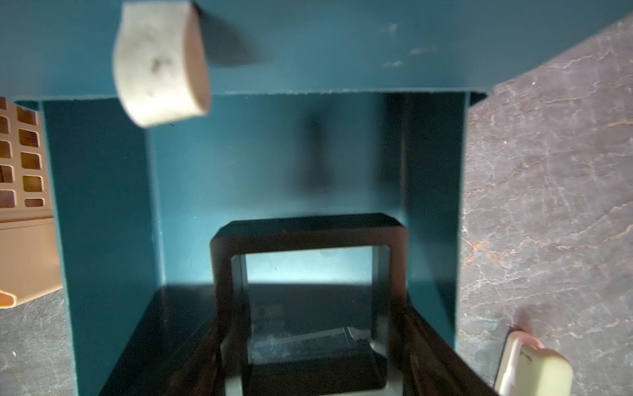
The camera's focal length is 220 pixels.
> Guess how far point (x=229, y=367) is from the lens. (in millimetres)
64
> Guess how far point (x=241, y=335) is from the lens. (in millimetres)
77
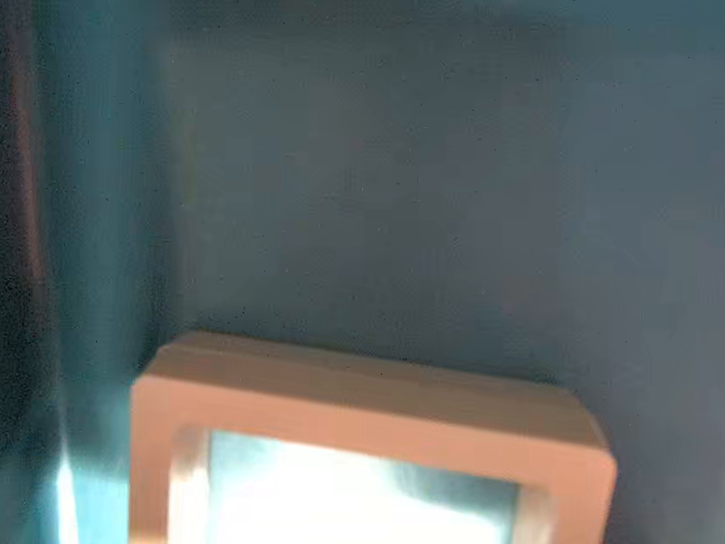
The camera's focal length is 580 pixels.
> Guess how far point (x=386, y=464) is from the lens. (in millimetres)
108
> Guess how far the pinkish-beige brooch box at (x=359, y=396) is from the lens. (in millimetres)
89
